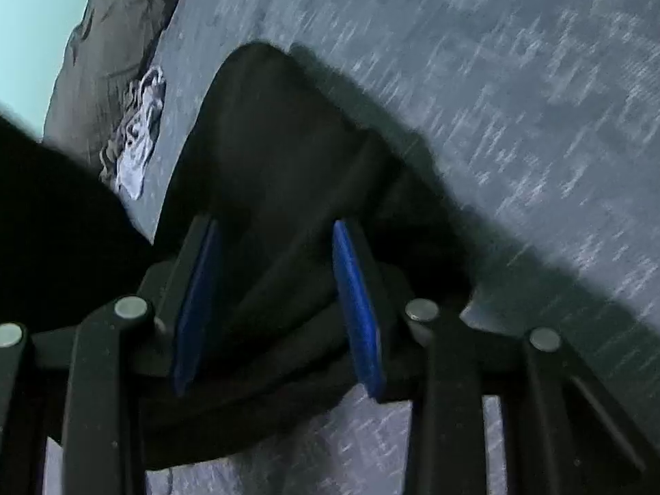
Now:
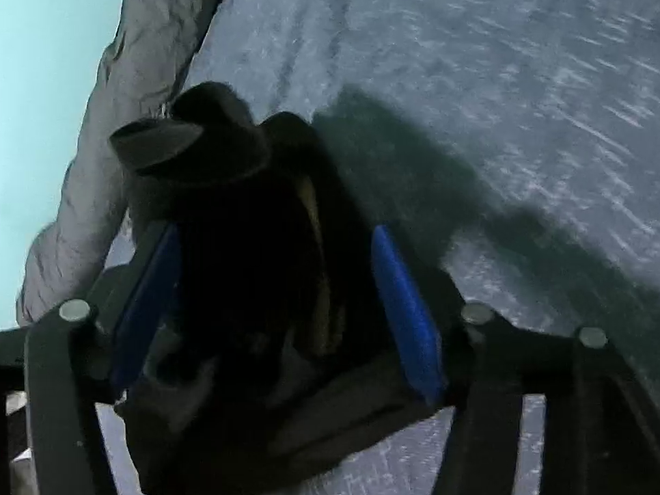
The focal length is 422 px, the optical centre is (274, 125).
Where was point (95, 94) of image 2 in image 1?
[62, 74]
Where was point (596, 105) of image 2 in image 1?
out of view
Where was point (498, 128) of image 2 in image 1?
[488, 6]
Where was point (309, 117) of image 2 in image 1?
[286, 51]
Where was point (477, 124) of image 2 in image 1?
[466, 9]
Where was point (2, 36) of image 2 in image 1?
out of view
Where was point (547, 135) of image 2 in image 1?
out of view
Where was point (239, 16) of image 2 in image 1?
out of view
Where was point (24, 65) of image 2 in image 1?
out of view
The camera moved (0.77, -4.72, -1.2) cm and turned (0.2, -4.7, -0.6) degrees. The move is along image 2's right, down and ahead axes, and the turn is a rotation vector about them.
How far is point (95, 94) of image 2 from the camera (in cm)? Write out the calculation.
Same point in image 1: (62, 74)
Lens distortion: too large to triangulate
Depth by eye ≈ 100.6 cm
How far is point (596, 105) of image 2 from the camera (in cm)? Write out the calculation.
Same point in image 1: out of view, so can't triangulate
Depth by eye ≈ 11.0 cm
